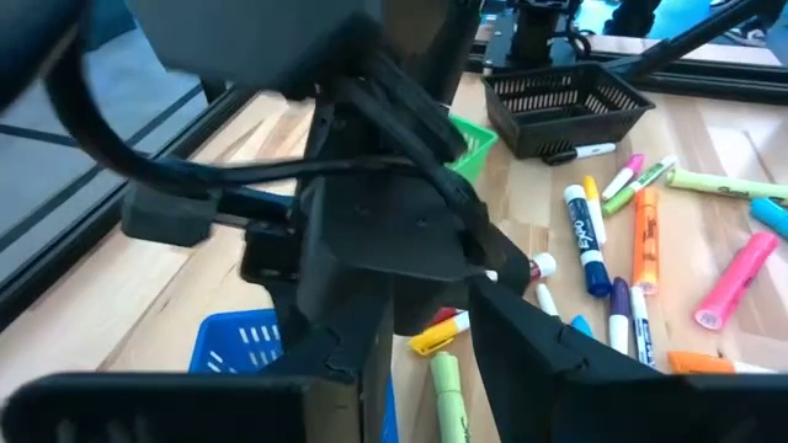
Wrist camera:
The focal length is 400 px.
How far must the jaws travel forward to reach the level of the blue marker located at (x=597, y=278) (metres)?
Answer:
0.182
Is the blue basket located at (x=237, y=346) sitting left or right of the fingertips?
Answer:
left
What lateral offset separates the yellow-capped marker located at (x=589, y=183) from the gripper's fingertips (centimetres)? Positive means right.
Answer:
18.1
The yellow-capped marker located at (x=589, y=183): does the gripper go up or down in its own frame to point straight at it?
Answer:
down
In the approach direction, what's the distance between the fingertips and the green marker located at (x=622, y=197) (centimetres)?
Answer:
27.1
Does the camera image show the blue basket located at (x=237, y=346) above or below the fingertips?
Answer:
below
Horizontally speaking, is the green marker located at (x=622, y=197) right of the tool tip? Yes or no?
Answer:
yes
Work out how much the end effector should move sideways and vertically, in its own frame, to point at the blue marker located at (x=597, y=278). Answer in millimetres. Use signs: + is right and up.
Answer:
(147, -90)
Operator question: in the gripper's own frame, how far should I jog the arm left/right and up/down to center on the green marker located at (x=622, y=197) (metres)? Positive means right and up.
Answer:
(0.205, -0.049)
